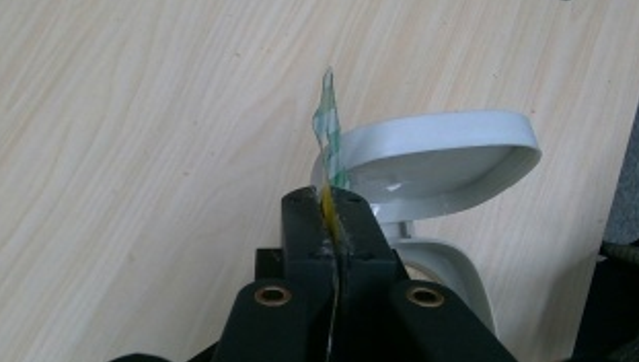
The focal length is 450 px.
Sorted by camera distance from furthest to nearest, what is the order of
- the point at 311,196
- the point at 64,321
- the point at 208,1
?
the point at 208,1, the point at 64,321, the point at 311,196

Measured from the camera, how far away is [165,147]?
309mm

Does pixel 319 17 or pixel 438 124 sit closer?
pixel 438 124

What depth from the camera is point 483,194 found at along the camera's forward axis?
0.18 meters

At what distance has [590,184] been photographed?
1.098 feet

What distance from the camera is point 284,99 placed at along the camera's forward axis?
32.9cm

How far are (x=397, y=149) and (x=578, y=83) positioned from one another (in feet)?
0.96

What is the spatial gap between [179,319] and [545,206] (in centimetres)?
26.2

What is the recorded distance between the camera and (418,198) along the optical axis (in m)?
0.19

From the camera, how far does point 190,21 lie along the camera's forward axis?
1.118 feet

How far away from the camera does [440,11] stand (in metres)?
0.37

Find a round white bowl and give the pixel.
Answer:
[436, 161]

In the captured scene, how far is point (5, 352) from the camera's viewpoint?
258 millimetres

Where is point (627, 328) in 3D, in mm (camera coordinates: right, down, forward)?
(227, 109, 345)

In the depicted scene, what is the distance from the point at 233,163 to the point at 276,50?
0.10 m

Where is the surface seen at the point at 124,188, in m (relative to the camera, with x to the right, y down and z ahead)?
(-0.135, 0.005, 0.297)

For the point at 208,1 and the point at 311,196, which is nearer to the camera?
the point at 311,196
